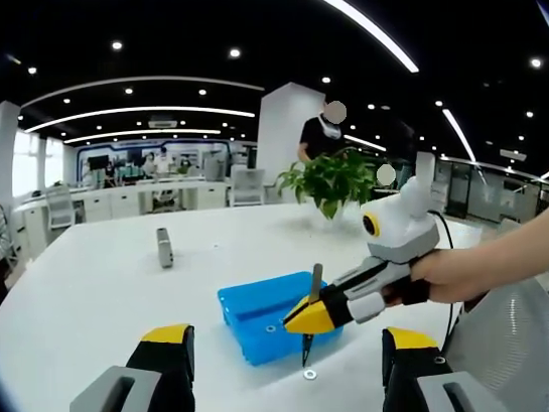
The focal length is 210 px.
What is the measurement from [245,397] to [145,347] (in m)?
0.169

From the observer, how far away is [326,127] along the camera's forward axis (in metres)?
1.705

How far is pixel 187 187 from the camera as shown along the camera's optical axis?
270.8 centimetres

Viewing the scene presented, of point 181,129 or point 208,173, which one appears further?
point 181,129

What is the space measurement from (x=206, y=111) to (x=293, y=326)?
211.80 inches

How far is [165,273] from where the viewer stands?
1.371 ft

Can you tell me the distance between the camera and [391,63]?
2070 mm

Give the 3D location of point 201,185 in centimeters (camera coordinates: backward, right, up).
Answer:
(-264.4, -94.0, 27.2)

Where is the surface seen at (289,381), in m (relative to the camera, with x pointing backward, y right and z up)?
(-0.181, 0.013, -0.198)

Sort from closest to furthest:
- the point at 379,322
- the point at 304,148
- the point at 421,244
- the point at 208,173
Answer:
the point at 421,244, the point at 379,322, the point at 304,148, the point at 208,173

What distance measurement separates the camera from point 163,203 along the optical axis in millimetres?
4085

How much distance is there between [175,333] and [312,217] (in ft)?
3.300

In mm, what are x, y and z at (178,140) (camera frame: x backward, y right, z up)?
(-4981, -2503, 1742)

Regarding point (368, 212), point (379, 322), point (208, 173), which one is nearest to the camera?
point (368, 212)

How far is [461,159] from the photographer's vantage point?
3766 millimetres

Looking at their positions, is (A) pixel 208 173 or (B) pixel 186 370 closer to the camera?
(B) pixel 186 370

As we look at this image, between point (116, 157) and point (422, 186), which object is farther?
point (116, 157)

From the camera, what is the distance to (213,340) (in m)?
0.243

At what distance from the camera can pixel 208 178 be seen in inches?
134.32

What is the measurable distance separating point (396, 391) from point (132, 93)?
16.563 feet

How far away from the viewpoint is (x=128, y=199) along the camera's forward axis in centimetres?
209.5

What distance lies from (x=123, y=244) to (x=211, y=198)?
2.171 meters

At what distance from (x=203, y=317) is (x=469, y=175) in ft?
19.701
